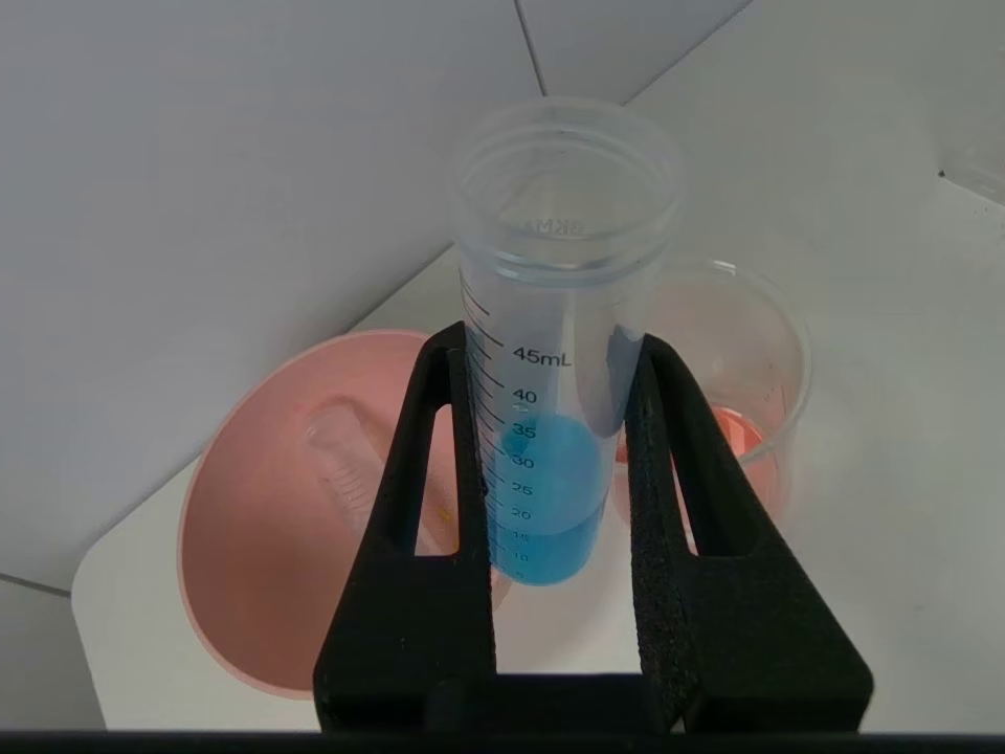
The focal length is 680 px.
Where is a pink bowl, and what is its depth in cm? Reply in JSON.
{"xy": [268, 542], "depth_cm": 31.0}
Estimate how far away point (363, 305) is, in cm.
40.4
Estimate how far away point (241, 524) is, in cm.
30.3
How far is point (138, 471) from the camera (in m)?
0.378
